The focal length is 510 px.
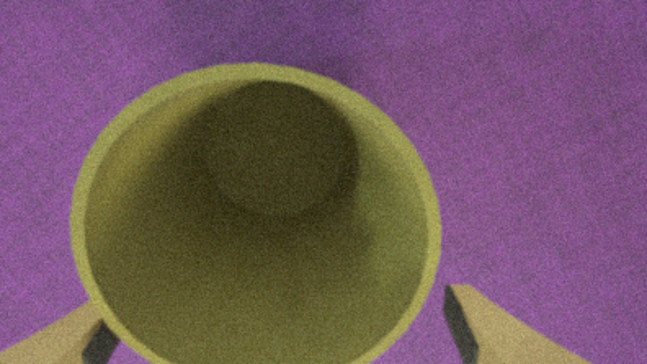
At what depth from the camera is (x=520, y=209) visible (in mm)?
214

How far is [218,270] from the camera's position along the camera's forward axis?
0.17 metres

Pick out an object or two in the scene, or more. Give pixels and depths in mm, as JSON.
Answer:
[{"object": "cup", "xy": [255, 229], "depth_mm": 195}]

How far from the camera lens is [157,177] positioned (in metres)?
0.15

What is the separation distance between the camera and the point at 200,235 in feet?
0.56

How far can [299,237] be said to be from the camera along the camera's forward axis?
19.0 centimetres

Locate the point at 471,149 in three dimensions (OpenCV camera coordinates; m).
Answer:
(0.059, -0.012, 0.204)

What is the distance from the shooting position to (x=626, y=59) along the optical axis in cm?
19.5

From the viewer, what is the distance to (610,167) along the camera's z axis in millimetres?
209

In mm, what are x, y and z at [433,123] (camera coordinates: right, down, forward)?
(43, -22, 200)

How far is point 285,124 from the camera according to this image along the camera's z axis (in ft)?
0.64
